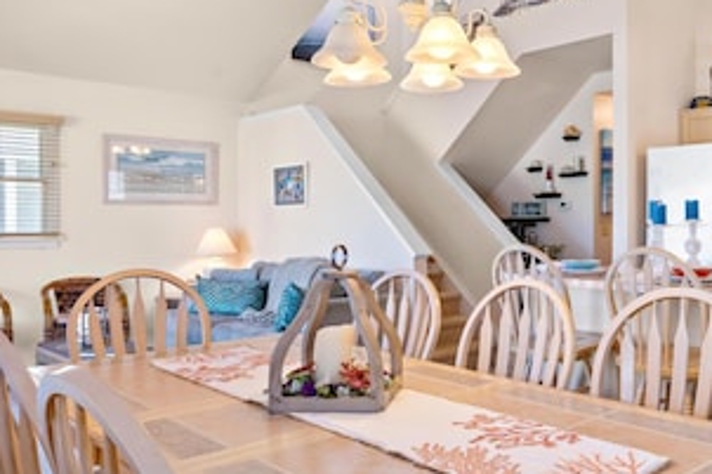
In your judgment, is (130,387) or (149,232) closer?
(130,387)

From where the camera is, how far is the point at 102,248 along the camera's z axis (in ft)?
21.1

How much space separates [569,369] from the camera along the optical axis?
1.76 metres

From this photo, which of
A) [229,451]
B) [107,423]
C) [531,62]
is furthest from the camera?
[531,62]

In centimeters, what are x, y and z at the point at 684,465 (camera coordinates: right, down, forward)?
(56, 39, 108)

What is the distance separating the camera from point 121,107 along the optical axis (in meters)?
6.54

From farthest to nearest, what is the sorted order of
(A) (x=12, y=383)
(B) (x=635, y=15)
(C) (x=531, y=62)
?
(C) (x=531, y=62) > (B) (x=635, y=15) > (A) (x=12, y=383)

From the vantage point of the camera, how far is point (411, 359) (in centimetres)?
220

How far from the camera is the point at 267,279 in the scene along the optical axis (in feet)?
19.6

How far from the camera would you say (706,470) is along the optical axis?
1053 mm

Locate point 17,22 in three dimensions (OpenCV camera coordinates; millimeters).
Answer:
(-2340, -1532, 5709)

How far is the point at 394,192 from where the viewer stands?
22.1 ft

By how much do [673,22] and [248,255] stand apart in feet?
14.3

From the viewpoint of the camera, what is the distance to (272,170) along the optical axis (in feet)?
21.9

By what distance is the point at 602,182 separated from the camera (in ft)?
20.0

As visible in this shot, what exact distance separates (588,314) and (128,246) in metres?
4.23

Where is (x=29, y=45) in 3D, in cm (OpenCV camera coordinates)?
(-236, -142, 593)

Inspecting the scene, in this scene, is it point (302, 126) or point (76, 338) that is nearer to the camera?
point (76, 338)

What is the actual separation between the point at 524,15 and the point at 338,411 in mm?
4682

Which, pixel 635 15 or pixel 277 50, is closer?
pixel 635 15

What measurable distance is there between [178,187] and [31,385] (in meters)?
5.85

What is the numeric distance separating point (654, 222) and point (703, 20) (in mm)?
1834

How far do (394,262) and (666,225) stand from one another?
208 centimetres
